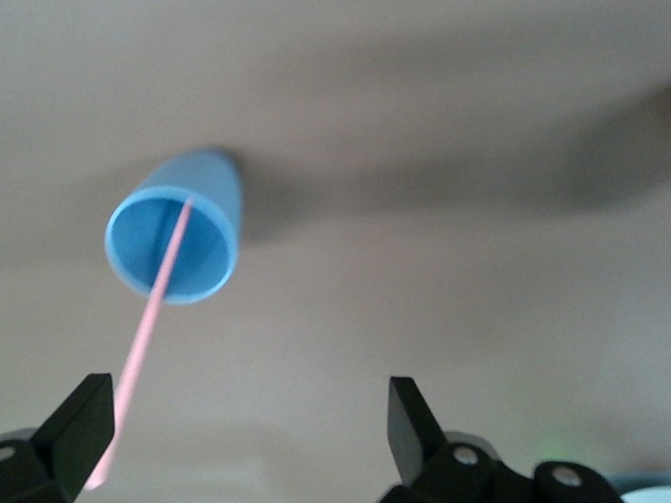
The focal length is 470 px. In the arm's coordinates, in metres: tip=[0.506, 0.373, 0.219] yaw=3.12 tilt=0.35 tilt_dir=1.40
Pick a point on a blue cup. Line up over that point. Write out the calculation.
Blue cup: at (204, 256)
Going straight down, the gripper lands at: (284, 165)
Error right in the picture ≈ -0.053 m
Error up in the picture ≈ -0.044 m
Picture right, in the arm's axes = (cos(yaw), sin(yaw)) = (cos(3.12), sin(3.12)) = (-1.000, 0.022)
Picture up, in the arm's axes = (-sin(yaw), cos(yaw)) = (-0.022, -1.000)
Move = error right × picture right + error up × picture up = -0.053 × (-1.000, 0.022) + (-0.044) × (-0.022, -1.000) = (0.054, 0.043) m
Goal = tip + move = (0.506, 0.373) + (0.054, 0.043) = (0.560, 0.416) m
Distance to move = √(0.054² + 0.043²) = 0.069 m
Lined up to begin with (within 0.02 m)? 0.069 ≥ 0.02, so no
